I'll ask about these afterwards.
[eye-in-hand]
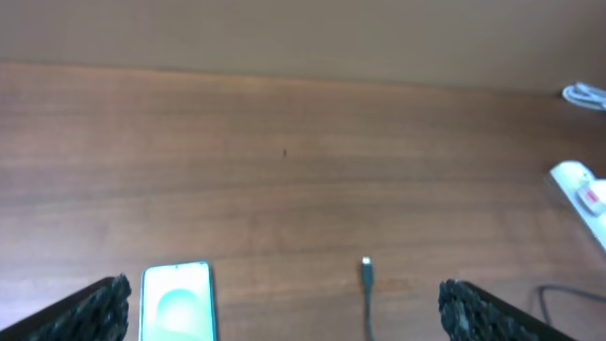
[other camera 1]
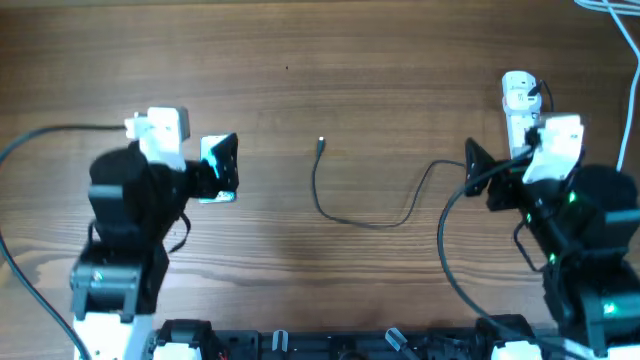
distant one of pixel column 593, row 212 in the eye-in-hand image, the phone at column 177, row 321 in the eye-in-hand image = Pixel column 593, row 212 in the eye-in-hand image.
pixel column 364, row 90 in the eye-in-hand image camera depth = 64cm.
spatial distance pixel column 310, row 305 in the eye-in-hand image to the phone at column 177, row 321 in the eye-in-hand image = 14cm.
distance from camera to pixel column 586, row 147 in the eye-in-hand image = 68cm.
